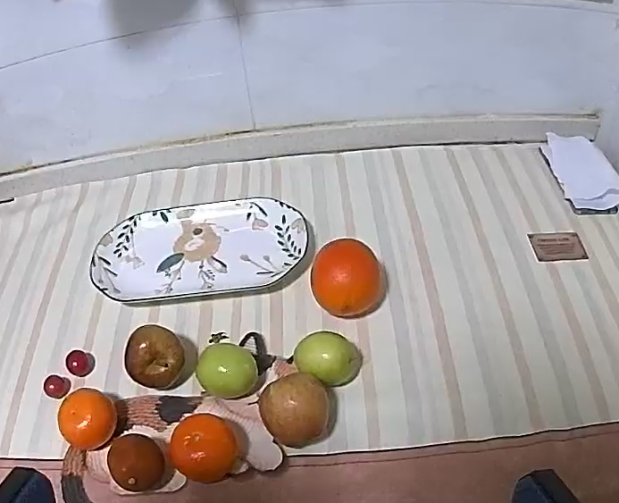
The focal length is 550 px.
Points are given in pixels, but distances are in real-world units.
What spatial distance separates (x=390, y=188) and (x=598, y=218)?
0.298 m

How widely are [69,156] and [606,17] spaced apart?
842 mm

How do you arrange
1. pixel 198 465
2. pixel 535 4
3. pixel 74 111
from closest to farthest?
pixel 198 465
pixel 535 4
pixel 74 111

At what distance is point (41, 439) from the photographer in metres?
0.531

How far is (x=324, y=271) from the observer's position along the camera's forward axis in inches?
24.07

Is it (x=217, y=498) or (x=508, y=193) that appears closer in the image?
(x=217, y=498)

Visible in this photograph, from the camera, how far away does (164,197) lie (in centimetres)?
79.1

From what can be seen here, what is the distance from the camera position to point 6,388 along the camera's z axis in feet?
1.901

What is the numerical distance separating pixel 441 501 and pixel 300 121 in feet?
1.833

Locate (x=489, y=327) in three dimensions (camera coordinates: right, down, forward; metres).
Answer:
(0.202, 0.081, 0.592)

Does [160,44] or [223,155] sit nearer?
[160,44]

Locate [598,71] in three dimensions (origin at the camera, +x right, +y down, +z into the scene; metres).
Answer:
(0.440, -0.286, 0.735)

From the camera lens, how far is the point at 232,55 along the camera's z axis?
72.0cm

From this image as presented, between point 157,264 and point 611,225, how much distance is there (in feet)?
2.007

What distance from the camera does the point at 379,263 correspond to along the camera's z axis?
670 millimetres

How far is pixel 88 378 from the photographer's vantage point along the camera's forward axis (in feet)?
1.914

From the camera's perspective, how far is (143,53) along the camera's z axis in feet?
2.309

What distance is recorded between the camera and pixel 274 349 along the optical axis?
59.5 centimetres

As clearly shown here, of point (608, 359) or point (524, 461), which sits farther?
point (608, 359)

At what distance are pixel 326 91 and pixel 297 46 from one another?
3.24 inches

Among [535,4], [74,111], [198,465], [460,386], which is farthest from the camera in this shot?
[74,111]

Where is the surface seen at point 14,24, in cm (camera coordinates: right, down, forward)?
(-39.5, -32.5, 64.0)

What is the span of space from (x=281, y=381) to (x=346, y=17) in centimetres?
47.2
